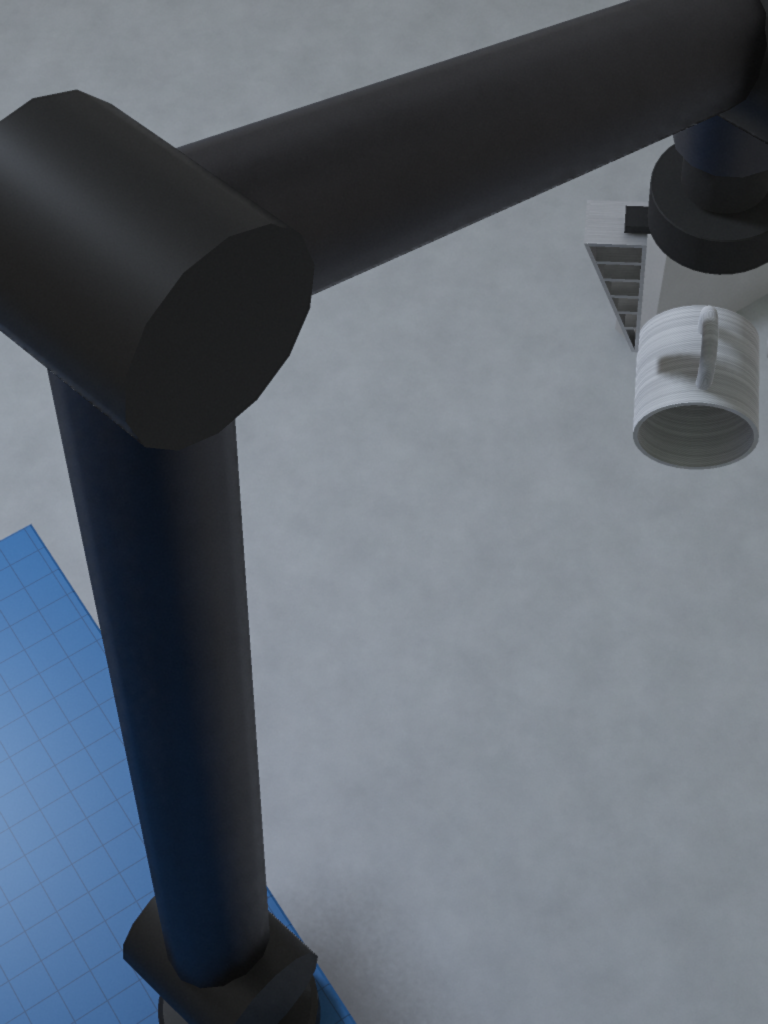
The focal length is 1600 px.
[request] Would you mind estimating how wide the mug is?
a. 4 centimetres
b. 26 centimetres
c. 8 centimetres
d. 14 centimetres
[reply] c.
